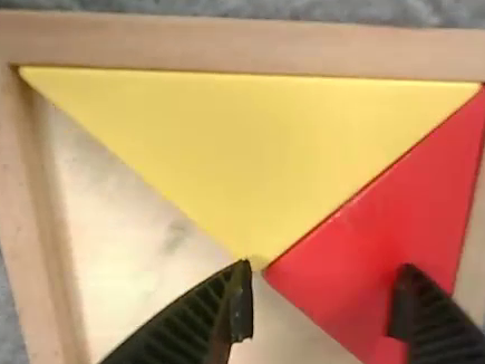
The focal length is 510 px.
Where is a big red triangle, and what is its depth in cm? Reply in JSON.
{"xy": [409, 217], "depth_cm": 12.8}
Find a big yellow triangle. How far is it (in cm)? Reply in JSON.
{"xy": [258, 155], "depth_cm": 11.9}
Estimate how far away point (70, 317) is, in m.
0.140
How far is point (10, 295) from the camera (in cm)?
14.1
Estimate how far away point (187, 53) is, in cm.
10.7
